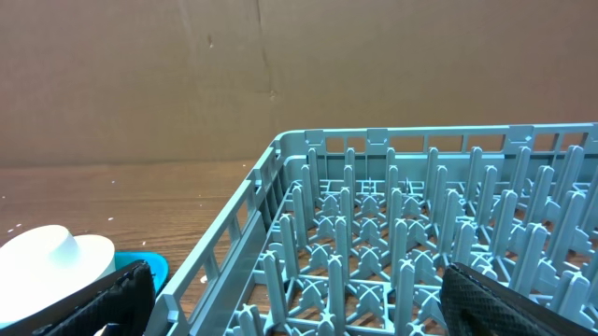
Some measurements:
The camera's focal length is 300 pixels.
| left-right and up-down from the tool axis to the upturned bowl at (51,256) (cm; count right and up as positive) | (-23, -13) |
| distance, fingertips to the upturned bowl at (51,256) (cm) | 31 |
